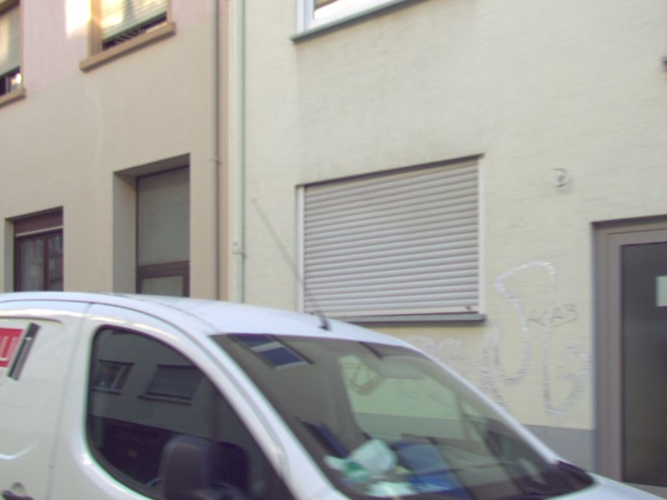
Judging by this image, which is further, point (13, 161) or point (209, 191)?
point (13, 161)

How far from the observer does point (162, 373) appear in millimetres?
2855

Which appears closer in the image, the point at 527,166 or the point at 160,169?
the point at 527,166

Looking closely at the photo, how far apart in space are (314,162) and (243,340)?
17.0 feet

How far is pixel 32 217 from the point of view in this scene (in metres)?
11.2

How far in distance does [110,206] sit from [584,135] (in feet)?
19.8

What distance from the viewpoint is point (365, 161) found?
281 inches

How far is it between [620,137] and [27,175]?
27.6 ft

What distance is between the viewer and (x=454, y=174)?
261 inches

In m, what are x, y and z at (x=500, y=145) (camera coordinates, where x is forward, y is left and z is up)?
(6.30, -1.33, 0.80)

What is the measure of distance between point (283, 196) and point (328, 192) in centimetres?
54

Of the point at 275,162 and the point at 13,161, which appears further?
the point at 13,161

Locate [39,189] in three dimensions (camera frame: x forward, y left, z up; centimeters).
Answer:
(1087, 413, 82)

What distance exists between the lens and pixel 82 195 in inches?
400

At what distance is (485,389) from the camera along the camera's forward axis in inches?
129

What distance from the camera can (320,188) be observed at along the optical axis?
24.8 ft

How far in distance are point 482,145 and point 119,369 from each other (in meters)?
4.28

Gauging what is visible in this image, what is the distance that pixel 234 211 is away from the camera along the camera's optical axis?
8163mm

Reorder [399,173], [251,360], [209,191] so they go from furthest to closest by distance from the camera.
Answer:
[209,191]
[399,173]
[251,360]

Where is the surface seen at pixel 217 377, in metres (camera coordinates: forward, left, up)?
(3.32, 0.50, -0.54)

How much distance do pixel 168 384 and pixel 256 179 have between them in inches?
194

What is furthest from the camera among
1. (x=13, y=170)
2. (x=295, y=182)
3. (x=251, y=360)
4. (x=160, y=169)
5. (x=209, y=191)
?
(x=13, y=170)

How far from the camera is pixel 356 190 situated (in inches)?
287
